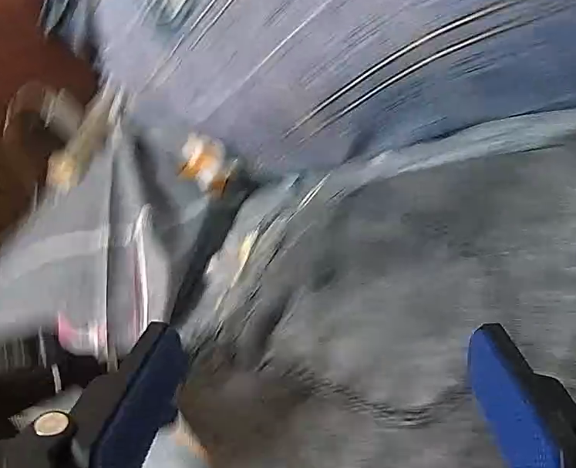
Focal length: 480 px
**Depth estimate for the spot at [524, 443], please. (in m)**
0.079 metres.

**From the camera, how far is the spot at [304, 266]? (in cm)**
27.6 centimetres.

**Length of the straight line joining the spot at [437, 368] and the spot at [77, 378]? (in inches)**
6.6 inches.

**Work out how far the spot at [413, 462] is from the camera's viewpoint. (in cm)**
17.5 centimetres.

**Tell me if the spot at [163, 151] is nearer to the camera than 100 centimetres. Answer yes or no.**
Yes.

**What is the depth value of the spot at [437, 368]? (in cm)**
20.1 centimetres.

